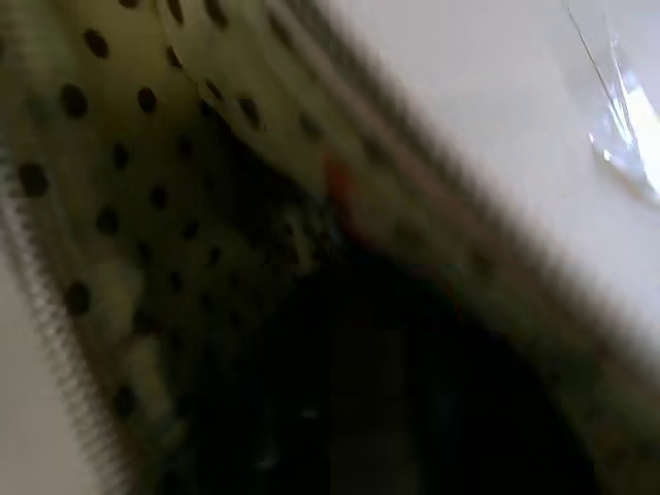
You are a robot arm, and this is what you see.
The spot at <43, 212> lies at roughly 6 centimetres from the camera.
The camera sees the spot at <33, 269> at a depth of 6 centimetres.
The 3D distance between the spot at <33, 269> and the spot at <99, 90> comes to 3 centimetres.
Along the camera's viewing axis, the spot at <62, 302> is 6 centimetres out.
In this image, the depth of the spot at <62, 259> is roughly 6 centimetres.
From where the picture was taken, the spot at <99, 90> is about 7 centimetres away.
